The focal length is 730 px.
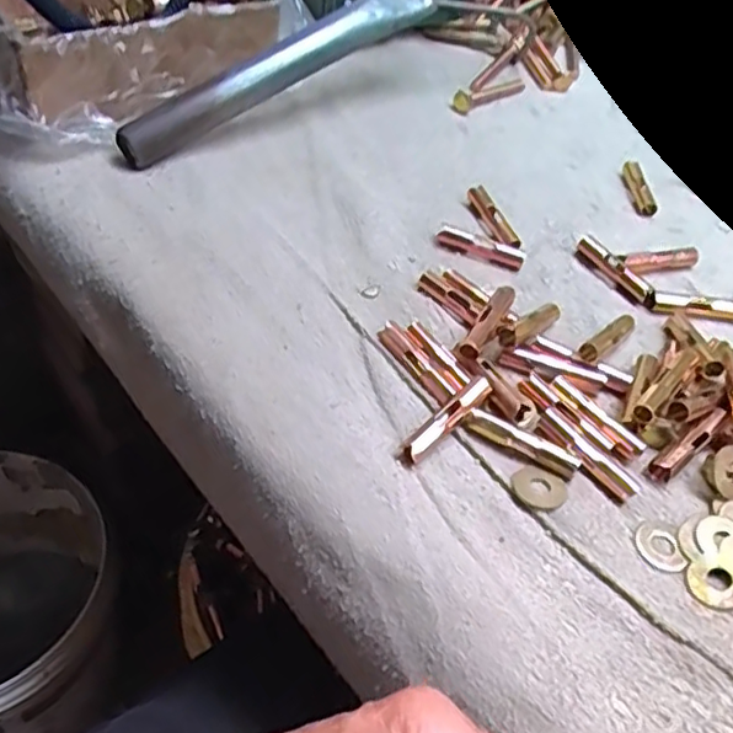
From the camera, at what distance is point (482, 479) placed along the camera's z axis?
29.9cm

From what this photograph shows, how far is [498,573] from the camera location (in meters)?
0.268

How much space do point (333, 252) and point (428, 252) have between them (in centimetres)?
5.1

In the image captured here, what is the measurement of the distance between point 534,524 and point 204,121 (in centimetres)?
30.1

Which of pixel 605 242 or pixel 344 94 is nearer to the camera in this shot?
pixel 605 242

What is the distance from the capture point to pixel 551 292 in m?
0.385

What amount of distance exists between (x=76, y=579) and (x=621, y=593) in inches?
26.41

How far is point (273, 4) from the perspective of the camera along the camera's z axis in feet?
1.499

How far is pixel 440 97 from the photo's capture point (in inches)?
20.45

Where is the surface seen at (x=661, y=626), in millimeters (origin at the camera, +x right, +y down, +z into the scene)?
(103, 91, 258)

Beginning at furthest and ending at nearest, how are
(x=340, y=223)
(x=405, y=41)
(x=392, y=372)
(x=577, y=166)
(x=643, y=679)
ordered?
(x=405, y=41) → (x=577, y=166) → (x=340, y=223) → (x=392, y=372) → (x=643, y=679)

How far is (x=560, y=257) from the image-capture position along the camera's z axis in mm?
402

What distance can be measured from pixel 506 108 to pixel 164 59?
0.761ft

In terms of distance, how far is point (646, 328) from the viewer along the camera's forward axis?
0.373 metres

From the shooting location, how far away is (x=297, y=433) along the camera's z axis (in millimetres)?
299

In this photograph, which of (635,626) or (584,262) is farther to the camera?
(584,262)

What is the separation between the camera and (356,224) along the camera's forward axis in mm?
398

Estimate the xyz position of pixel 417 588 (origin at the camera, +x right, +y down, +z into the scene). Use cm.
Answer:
(1.8, 8.0, 26.3)

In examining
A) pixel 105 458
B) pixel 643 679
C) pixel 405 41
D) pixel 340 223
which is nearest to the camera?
pixel 643 679

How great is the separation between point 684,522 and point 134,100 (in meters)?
0.373

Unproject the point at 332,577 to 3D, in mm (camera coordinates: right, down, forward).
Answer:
(-13, 80, 279)

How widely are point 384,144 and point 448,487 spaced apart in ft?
0.856

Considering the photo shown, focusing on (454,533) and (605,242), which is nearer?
(454,533)
